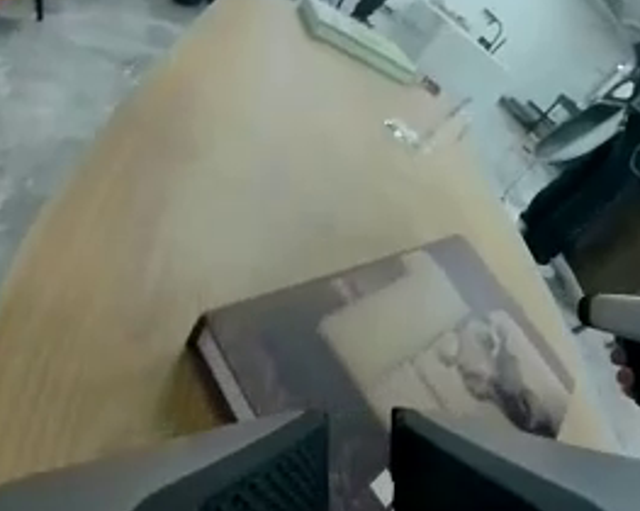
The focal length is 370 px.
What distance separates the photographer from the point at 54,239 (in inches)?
6.24

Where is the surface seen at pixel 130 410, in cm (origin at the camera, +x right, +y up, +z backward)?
(-7.6, -6.2, -13.7)

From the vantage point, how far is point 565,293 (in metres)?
1.713

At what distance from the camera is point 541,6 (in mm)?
4297

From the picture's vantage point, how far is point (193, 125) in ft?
0.857

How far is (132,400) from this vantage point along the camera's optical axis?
140 mm

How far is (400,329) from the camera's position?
0.199 m

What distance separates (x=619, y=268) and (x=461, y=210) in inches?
63.14

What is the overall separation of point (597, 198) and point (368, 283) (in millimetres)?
1803

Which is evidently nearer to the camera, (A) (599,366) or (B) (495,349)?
(B) (495,349)

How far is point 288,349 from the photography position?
15.9 centimetres

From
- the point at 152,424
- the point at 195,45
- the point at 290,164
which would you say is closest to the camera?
the point at 152,424

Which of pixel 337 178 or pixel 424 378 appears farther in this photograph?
pixel 337 178

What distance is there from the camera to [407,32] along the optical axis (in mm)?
3009

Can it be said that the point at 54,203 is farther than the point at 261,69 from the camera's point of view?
No

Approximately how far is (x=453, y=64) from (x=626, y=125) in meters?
1.679

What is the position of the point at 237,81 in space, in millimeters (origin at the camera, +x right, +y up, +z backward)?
(-82, 167, -333)

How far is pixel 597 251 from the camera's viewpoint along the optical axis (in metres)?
1.553

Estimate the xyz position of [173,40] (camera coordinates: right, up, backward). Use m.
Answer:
(-0.576, 0.812, -1.250)

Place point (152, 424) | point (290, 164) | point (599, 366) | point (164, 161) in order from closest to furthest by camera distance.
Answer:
point (152, 424) < point (164, 161) < point (290, 164) < point (599, 366)

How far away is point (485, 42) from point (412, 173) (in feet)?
12.437

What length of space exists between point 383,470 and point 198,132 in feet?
0.798

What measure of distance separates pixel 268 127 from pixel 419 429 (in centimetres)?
28.0
